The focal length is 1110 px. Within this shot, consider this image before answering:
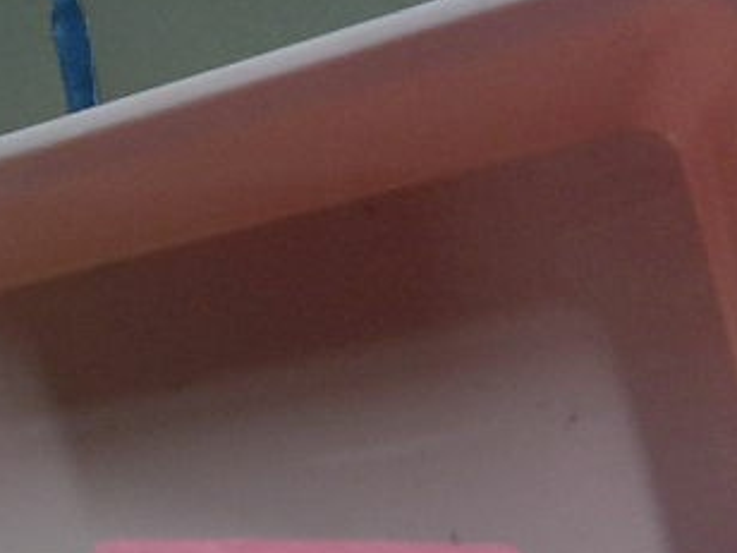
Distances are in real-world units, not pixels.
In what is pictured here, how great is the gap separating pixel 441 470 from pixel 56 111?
14.1 centimetres

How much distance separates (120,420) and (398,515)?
0.076 m

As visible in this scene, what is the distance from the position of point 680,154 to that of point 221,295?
0.377ft

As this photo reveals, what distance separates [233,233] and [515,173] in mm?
72

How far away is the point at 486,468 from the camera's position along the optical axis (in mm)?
269

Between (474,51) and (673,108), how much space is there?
0.251ft

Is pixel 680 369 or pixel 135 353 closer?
pixel 680 369

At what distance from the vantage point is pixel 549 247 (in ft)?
0.881

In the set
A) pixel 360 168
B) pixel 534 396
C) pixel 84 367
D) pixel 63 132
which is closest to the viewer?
pixel 63 132

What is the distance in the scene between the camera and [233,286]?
283 mm

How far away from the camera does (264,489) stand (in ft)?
0.916

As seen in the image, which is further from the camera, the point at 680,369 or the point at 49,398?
the point at 49,398

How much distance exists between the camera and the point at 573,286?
0.267 meters

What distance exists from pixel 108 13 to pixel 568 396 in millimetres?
157

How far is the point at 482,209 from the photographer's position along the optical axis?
27.2 cm

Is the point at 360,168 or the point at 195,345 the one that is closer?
the point at 360,168

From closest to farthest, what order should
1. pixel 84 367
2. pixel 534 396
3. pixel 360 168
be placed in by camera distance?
1. pixel 360 168
2. pixel 534 396
3. pixel 84 367

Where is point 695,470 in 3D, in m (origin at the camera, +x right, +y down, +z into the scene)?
(0.072, 0.043, 0.260)

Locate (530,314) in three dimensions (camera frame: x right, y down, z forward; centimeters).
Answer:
(3.7, 0.9, 26.9)

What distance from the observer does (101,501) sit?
28.8 cm

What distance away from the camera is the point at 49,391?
0.292m

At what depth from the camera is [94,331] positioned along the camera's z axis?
290 mm

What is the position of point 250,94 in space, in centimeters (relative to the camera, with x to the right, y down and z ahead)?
(-1.9, -3.0, 18.1)
